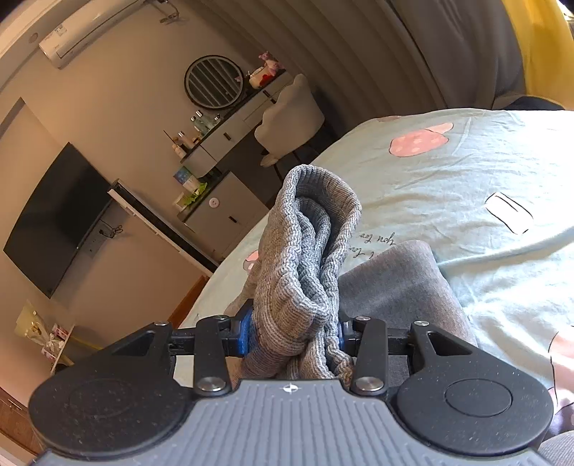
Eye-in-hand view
I'm wondering how far the white chair at column 291, row 111 is from the bed at column 466, row 186. -> 1.222 meters
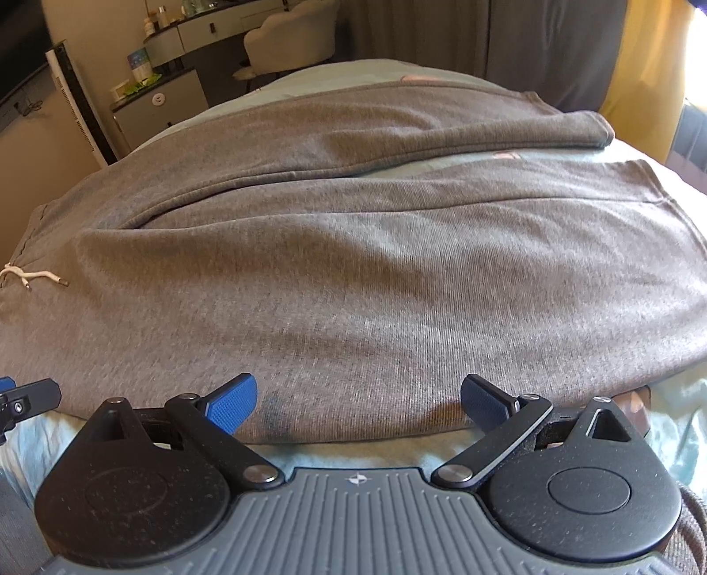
I'm wondering how far the spot at column 169, row 43 is from the spot at column 79, row 236. -> 1.311 meters
